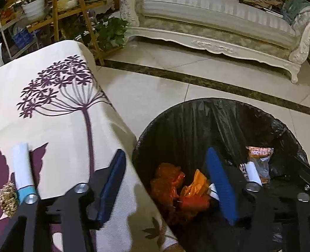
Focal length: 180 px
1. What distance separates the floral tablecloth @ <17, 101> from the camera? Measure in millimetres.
187 millimetres
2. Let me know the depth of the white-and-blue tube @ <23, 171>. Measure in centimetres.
12.5 centimetres
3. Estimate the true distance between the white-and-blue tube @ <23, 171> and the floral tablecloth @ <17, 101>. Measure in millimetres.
115 millimetres
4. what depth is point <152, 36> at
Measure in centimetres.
138.5 centimetres
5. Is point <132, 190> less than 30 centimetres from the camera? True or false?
true
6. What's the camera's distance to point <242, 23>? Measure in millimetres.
1040 millimetres
